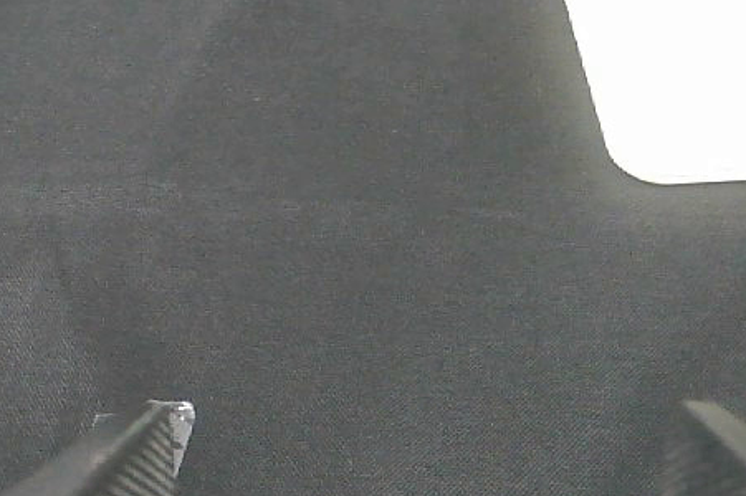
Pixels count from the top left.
[request] right of the claw: the dark cloth near <245, 149>? (Y/N)
[reply] N
[request] Question for the scene: gripper goes 20 inches ahead in its facing direction — is the dark cloth near <245, 149> still beyond it? (Y/N)
[reply] N
